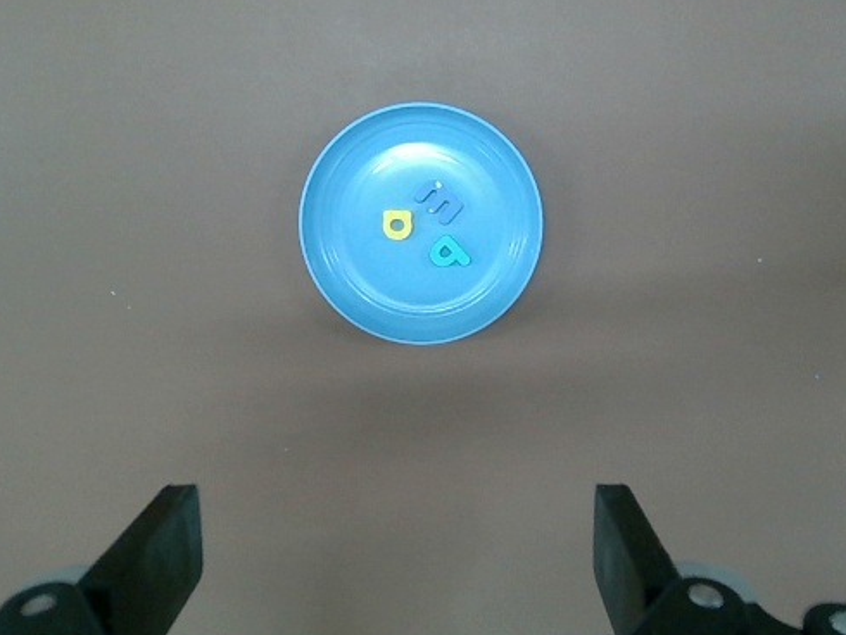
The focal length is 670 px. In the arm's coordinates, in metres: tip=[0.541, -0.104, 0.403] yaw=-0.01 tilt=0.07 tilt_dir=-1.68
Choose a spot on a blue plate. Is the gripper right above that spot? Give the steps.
Blue plate: at (420, 213)
Spot straight below the gripper: (433, 245)
Gap right in the picture ≈ -0.009 m
Gap up in the picture ≈ 0.028 m
Picture right, in the arm's axes = (cos(yaw), sin(yaw)) = (cos(-0.01), sin(-0.01)) = (1.000, -0.010)
Picture up, in the arm's axes = (-sin(yaw), cos(yaw)) = (0.010, 1.000)
Move = gap right * picture right + gap up * picture up = -0.009 * (1.000, -0.010) + 0.028 * (0.010, 1.000) = (-0.009, 0.028) m
New position = tip + move = (0.541, -0.104) + (-0.009, 0.028) = (0.532, -0.076) m
Distance to move = sqrt((-0.009)^2 + 0.028^2) = 0.029 m
Lined up (within 0.02 m)? 0.029 >= 0.02, so no
